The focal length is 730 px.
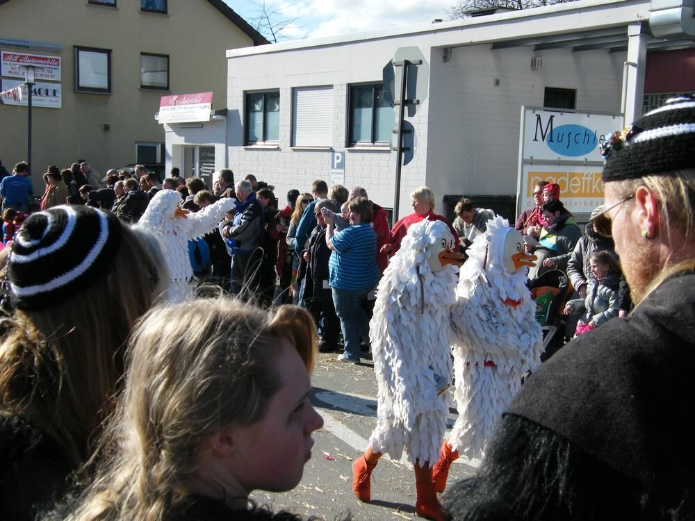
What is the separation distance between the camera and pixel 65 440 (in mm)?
1751

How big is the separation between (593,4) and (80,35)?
72.6 ft

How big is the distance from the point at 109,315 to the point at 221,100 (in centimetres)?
3007

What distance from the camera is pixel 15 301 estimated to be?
1874 millimetres

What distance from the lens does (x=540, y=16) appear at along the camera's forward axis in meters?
12.1

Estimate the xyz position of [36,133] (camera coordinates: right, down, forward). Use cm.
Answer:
(-1156, -474, 2719)

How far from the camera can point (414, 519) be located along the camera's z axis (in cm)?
455

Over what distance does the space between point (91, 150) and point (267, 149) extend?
43.9 feet

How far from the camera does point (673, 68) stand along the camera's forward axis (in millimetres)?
13352

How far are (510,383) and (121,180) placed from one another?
37.5 feet

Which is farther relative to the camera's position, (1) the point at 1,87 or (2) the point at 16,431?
(1) the point at 1,87

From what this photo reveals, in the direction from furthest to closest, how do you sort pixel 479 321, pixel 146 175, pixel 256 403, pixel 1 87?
pixel 1 87
pixel 146 175
pixel 479 321
pixel 256 403

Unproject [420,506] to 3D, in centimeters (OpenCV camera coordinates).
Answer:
(45, 153, 454)

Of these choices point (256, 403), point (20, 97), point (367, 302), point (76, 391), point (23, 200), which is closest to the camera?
point (256, 403)

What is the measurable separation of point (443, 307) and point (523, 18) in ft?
30.2

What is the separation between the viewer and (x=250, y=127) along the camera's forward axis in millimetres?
18578

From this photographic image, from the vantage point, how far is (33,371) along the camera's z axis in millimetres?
1829

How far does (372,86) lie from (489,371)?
37.3ft

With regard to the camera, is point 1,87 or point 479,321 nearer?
point 479,321

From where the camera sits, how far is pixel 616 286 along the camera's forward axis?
6.73 metres

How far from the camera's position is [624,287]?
6.43m

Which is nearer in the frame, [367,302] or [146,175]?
[367,302]

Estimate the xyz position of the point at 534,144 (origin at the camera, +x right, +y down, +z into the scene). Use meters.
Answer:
(2.69, -1.67, 10.53)
